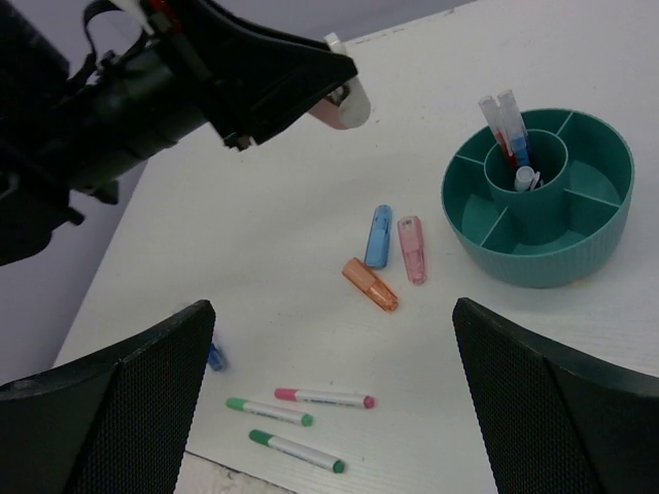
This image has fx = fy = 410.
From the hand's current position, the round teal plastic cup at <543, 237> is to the right.
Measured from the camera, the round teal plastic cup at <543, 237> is 0.369 meters away.
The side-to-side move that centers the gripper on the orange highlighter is 0.023 meters right.
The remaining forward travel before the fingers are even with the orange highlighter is 0.213 meters.
